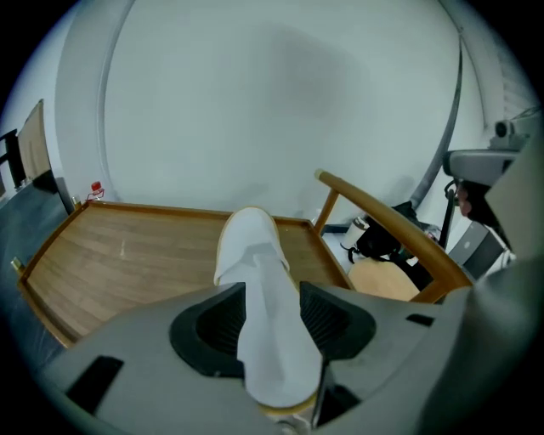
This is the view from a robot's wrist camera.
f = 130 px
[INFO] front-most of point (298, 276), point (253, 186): Point (298, 276).
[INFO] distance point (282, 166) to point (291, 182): 2.6 in.
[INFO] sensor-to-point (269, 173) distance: 15.9 in.
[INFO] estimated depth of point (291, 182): 17.3 in.
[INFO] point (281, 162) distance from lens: 15.3 in.
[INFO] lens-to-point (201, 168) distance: 13.4 in.
